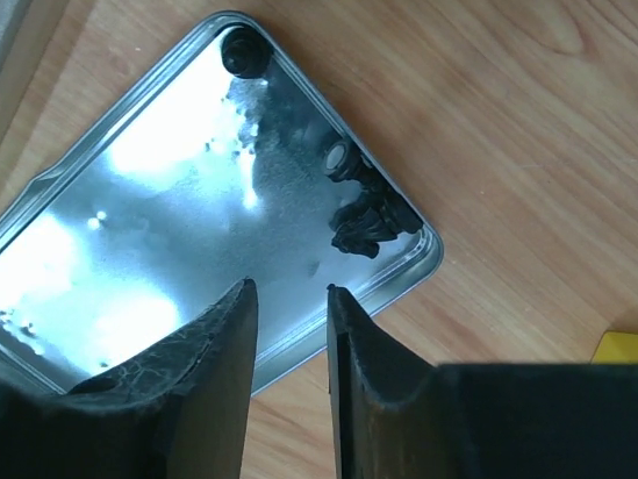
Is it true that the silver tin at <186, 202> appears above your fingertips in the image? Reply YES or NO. YES.
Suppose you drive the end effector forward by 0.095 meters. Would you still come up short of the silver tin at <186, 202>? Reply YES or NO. NO
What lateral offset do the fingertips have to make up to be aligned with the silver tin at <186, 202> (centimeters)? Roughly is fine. About 4 centimeters left, I think.
